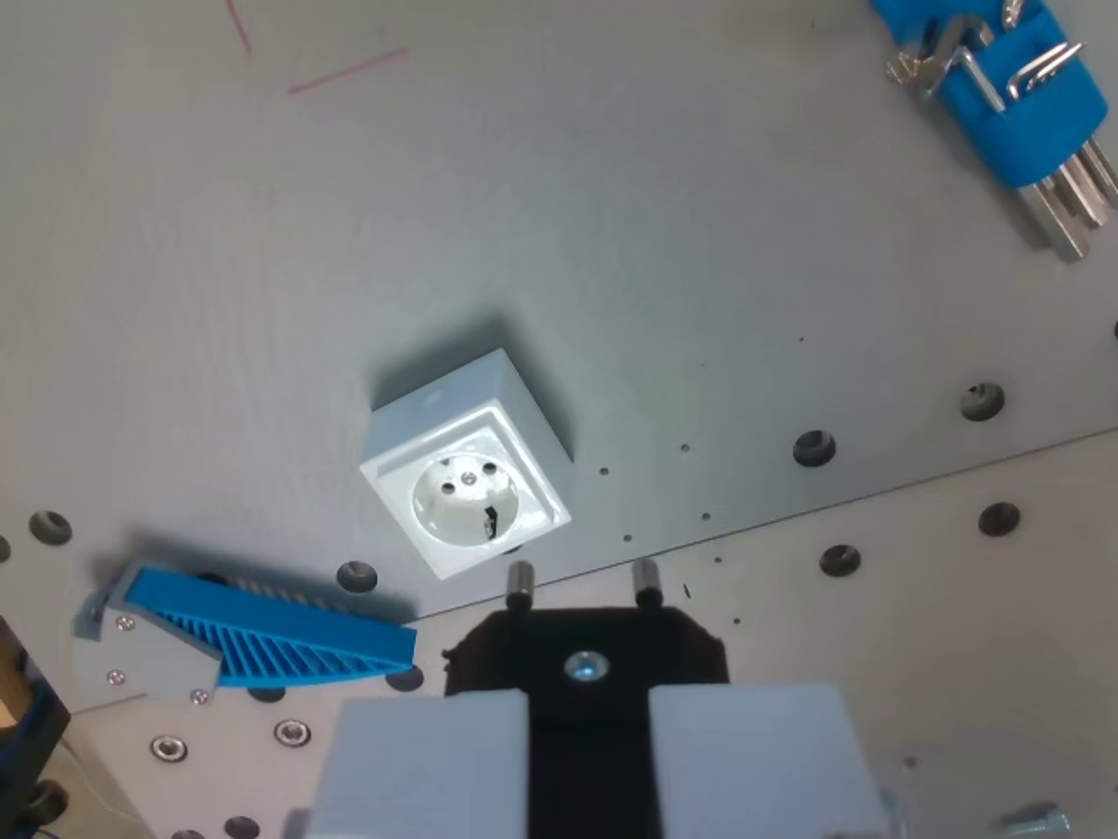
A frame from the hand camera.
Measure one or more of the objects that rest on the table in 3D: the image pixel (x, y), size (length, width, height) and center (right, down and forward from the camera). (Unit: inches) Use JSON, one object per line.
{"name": "white power socket", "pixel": [465, 462], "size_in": [2.5, 2.5, 2.0], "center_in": [-1.3, 0.6, 16.5]}
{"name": "blue plastic clamp", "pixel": [261, 640], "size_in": [4.8, 1.4, 1.3], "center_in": [-5.1, 3.8, 18.6]}

